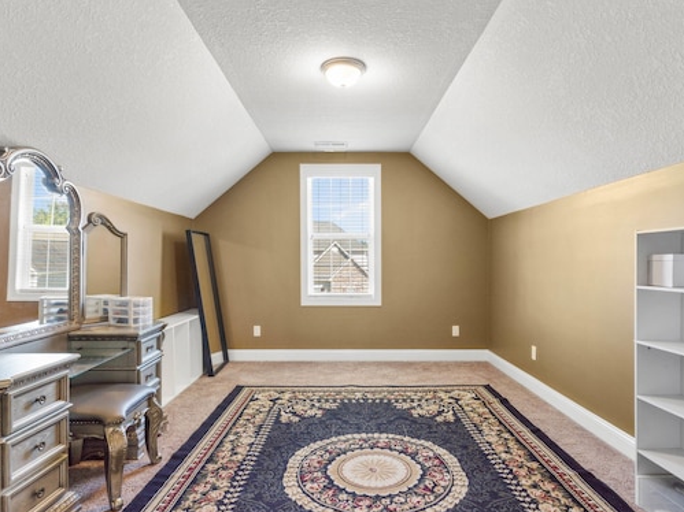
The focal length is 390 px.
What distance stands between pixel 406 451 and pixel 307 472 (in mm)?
657

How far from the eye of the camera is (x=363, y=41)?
225cm

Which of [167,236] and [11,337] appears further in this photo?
[167,236]

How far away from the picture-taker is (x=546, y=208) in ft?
11.2

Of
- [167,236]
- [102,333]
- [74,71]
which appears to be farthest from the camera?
[167,236]

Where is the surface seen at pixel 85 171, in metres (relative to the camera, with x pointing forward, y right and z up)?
(2.54, -1.67, 0.55)

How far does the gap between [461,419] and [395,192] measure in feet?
8.71

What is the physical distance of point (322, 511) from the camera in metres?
1.85

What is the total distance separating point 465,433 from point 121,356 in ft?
7.65

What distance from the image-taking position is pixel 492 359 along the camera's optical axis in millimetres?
4417

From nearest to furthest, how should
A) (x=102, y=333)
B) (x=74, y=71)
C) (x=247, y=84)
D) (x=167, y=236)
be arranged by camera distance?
(x=74, y=71)
(x=102, y=333)
(x=247, y=84)
(x=167, y=236)

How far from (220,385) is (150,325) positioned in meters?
1.32

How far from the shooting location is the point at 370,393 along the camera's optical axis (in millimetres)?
3473

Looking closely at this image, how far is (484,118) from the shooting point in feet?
9.42

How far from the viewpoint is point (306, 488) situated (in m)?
2.04

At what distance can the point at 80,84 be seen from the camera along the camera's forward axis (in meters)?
1.92

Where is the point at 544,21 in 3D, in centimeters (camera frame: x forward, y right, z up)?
(181, 94, 108)

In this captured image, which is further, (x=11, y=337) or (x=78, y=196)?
(x=78, y=196)

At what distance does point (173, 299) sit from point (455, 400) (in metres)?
2.97

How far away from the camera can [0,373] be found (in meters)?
1.50

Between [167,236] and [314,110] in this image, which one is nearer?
[314,110]

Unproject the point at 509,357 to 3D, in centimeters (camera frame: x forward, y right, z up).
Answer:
(405, 177, -109)

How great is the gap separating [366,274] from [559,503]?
3079mm
